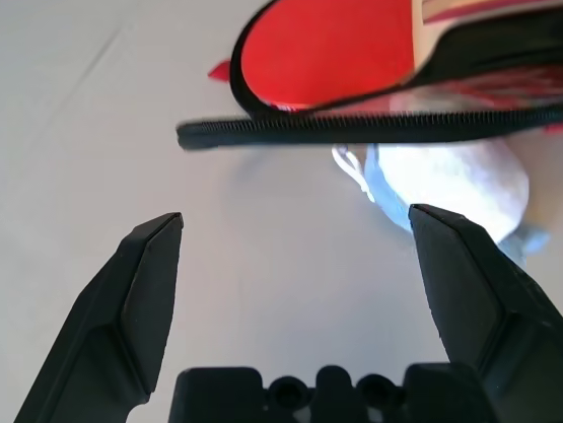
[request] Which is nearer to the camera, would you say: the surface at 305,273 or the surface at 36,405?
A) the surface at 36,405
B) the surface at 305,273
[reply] A
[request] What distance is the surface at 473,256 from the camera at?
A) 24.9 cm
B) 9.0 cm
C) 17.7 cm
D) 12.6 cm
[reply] B
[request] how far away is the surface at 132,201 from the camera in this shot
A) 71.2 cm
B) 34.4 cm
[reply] B
